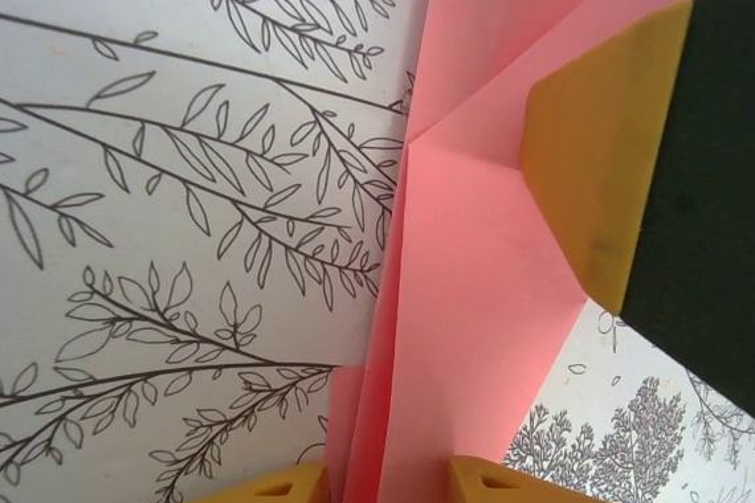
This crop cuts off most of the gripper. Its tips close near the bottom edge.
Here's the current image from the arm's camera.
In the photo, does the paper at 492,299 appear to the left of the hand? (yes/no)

No

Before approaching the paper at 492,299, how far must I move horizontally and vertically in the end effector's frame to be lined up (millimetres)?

Right: 20 mm, up: 28 mm

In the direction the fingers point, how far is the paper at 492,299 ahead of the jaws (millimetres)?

19 mm

